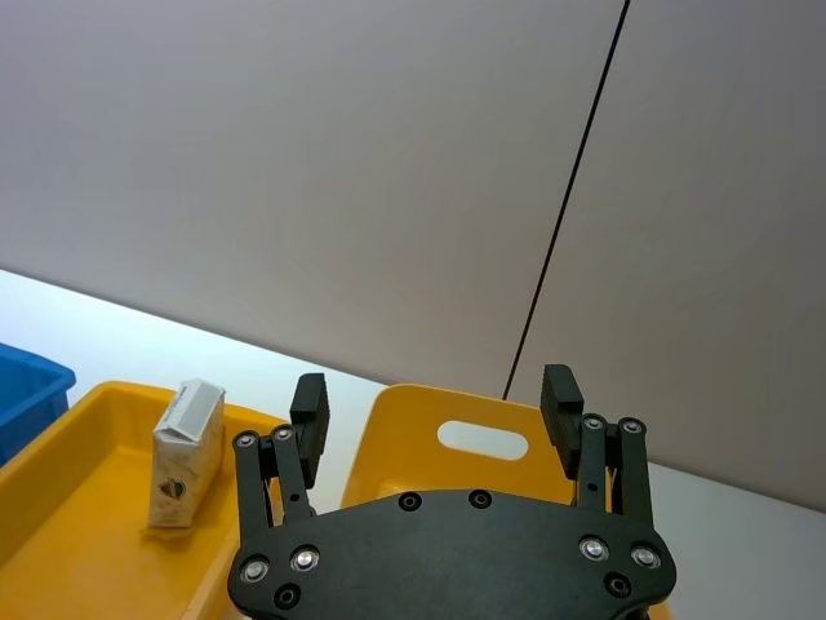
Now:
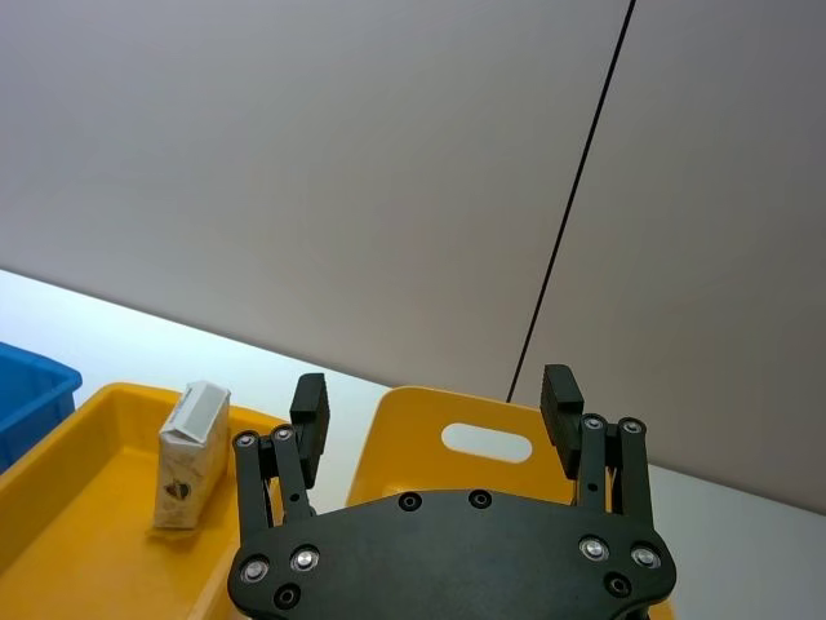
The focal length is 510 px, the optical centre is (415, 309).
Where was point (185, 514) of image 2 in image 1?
[180, 513]
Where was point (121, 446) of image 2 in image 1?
[116, 444]
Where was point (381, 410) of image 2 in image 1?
[377, 407]
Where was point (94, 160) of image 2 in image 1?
[87, 157]
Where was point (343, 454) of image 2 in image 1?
[340, 451]
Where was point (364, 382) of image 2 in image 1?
[360, 380]
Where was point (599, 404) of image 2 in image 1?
[595, 401]
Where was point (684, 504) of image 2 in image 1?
[680, 500]
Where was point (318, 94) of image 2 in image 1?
[312, 90]
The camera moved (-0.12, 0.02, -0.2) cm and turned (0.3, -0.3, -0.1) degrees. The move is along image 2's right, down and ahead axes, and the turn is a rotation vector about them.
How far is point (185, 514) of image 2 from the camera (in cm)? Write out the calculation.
Match in image 1: (180, 513)
Lens distortion: small
Corrected for the turn = (180, 513) rotated by (-0.3, 0.3, 0.1) degrees = (182, 515)
Shift in x = 182 - 185 = -3 px, too small to triangulate
Depth ≈ 39.2 cm
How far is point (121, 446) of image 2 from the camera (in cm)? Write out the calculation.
Match in image 1: (116, 444)
Lens distortion: small
Corrected for the turn = (116, 444) rotated by (-0.3, 0.3, 0.1) degrees = (119, 446)
Shift in x = 119 - 121 = -2 px, too small to triangulate
Depth ≈ 45.7 cm
